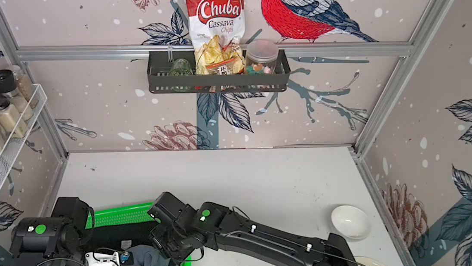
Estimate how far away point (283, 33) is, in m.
0.955
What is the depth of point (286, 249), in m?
0.515
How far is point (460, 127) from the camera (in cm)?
80.4
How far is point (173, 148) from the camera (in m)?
1.270
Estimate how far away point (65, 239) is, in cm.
48.5
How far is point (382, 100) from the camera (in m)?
1.087
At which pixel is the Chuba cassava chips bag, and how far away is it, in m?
(216, 9), 0.798 m
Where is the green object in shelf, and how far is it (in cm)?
(181, 69), 96.2 cm
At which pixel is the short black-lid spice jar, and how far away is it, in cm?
(5, 112), 76.7 cm
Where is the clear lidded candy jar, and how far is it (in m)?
(261, 54), 0.833 m
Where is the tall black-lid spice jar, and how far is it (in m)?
(4, 81), 0.793 m
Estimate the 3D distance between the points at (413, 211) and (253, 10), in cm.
78.7
